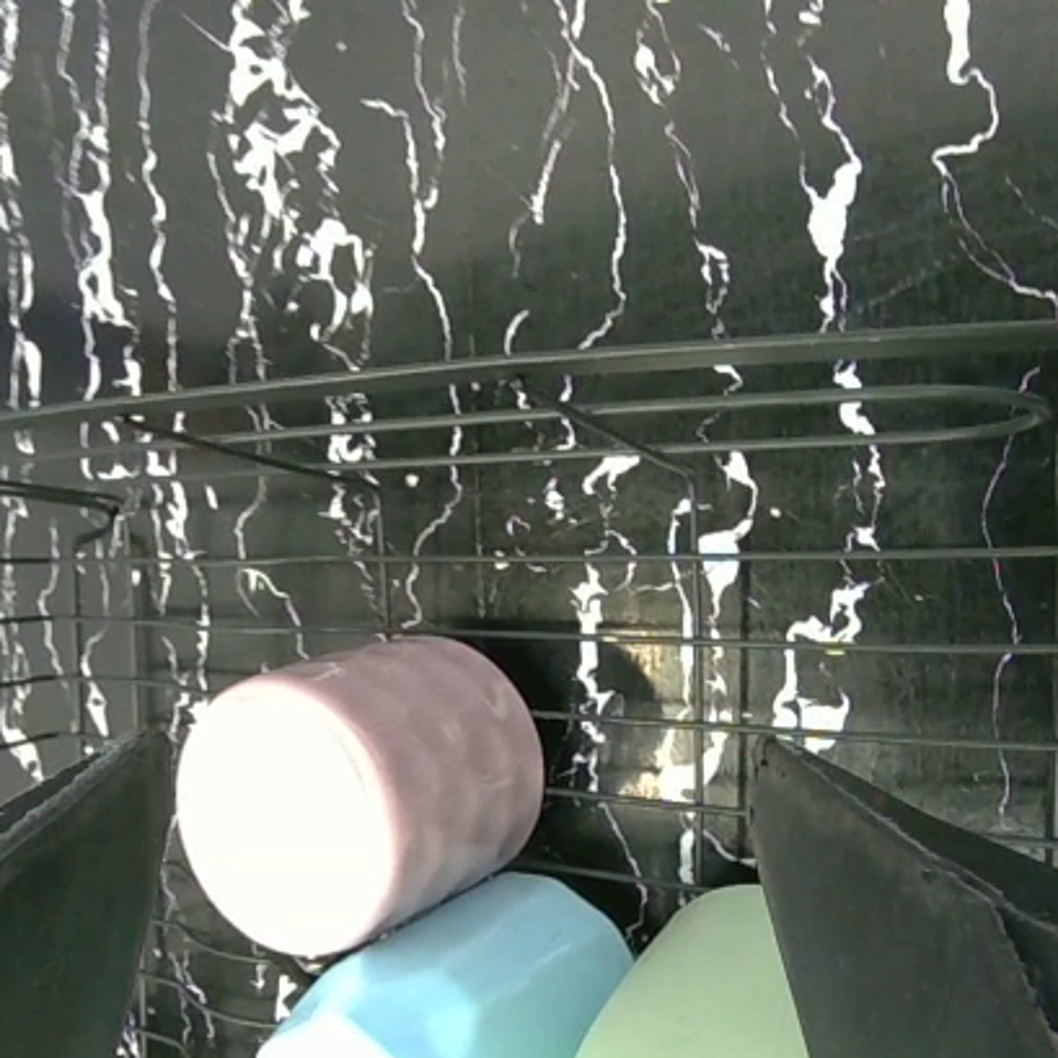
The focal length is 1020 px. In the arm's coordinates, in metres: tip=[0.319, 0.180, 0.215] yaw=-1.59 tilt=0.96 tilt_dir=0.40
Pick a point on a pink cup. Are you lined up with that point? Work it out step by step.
Pink cup: pixel (360, 787)
Where the gripper would land if it went straight down: (784, 676)
Offset right in the picture: about -0.085 m
Offset up in the picture: about -0.025 m
Picture right, in the arm's axes = (cos(yaw), sin(yaw)) = (cos(-1.59), sin(-1.59)) = (-0.019, -1.000)
Picture up, in the arm's axes = (-sin(yaw), cos(yaw)) = (1.000, -0.019)
Move = offset right * picture right + offset up * picture up = -0.085 * (-0.019, -1.000) + (-0.025) * (1.000, -0.019) = (-0.023, 0.085) m
New position = tip + move = (0.319, 0.180) + (-0.023, 0.085) = (0.296, 0.265) m
Distance to move = sqrt((-0.023)^2 + 0.085^2) = 0.088 m
Lined up (within 0.02 m)? 0.088 >= 0.02, so no
